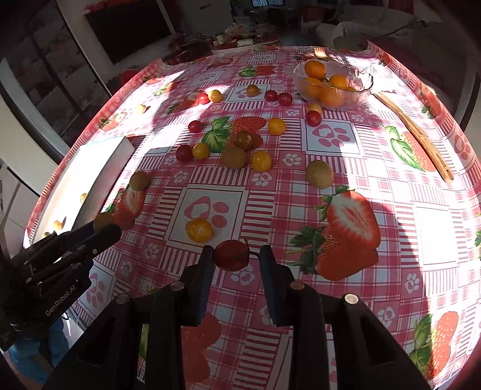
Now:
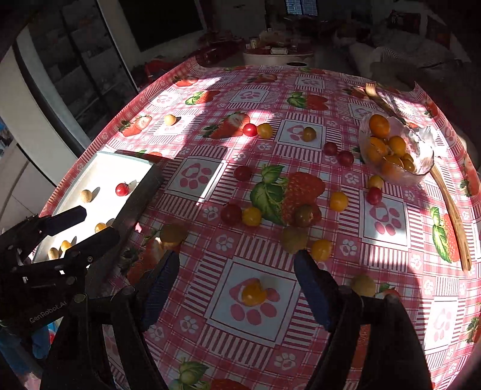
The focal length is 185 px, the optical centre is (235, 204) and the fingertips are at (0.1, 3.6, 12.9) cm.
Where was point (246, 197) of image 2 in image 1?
[198, 142]
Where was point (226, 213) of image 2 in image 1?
[179, 152]
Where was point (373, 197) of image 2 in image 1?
[311, 119]
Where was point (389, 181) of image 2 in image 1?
[331, 109]
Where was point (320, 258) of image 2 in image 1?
[261, 168]
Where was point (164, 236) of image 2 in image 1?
[132, 185]
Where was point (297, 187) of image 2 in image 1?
[240, 126]
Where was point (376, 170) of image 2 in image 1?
[316, 102]
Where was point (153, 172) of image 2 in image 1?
[124, 143]
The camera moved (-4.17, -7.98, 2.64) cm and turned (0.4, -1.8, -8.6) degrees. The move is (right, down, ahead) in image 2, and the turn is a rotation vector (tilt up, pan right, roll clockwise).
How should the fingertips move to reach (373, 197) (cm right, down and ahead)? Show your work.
In image 1: (311, 119)
Lens distortion: too large to triangulate
Depth by eye ≈ 16.5 cm
Right of the camera ≈ 15.4 cm
Down from the camera ≈ -0.8 cm
From the fingertips = (right, down, depth) − fingertips = (15.4, -0.8, 16.5) − (0.1, 3.6, 12.9) = (15.3, -4.4, 3.6) cm
Would the fingertips close on that exact spot? no
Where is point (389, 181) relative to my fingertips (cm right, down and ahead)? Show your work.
In image 1: (331, 109)
Lens distortion: too large to triangulate
Depth by eye ≈ 16.9 cm
Right of the camera ≈ 19.0 cm
Down from the camera ≈ -2.9 cm
From the fingertips = (right, down, depth) − fingertips = (19.0, -2.9, 16.9) − (0.1, 3.6, 12.9) = (18.9, -6.5, 4.0) cm
Would the fingertips close on that exact spot? no
